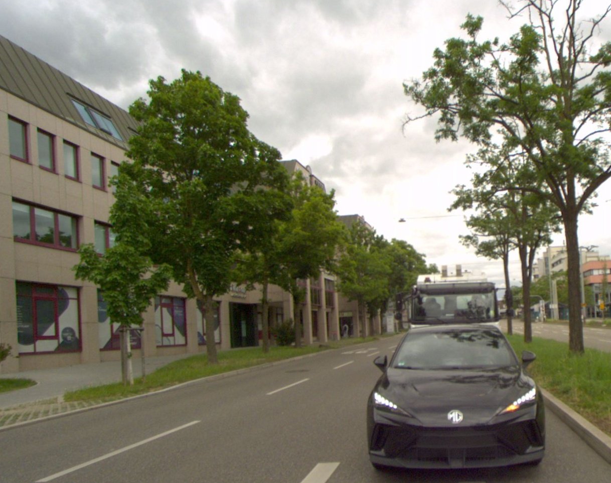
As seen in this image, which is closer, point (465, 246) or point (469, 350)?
point (469, 350)

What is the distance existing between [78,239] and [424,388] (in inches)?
925

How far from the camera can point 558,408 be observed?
631 centimetres

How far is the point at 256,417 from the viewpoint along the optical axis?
8.95 meters

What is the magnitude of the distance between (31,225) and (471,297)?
23148 millimetres

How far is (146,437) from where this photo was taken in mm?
8031

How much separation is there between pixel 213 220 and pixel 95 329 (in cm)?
927

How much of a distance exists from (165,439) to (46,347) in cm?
1749

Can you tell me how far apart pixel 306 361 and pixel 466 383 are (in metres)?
17.7

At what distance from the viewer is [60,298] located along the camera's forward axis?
24.2m

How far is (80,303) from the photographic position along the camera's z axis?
2488cm

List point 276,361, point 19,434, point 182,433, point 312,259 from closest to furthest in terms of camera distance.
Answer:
1. point 182,433
2. point 19,434
3. point 276,361
4. point 312,259

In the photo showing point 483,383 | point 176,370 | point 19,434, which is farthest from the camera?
point 176,370

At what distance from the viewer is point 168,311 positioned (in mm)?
30320

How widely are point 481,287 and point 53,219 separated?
1954 centimetres

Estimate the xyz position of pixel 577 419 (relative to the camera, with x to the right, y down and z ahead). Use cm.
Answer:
(391, 253, 558)

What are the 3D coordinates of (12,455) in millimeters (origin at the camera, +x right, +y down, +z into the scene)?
(-4005, 3142, 7669)

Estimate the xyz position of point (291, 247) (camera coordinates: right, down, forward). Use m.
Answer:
(-0.42, 0.36, 25.49)

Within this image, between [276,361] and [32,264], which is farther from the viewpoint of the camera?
[32,264]

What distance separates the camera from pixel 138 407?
455 inches

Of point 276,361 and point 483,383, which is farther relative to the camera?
point 276,361

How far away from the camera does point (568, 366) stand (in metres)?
9.99

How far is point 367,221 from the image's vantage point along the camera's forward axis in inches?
2461
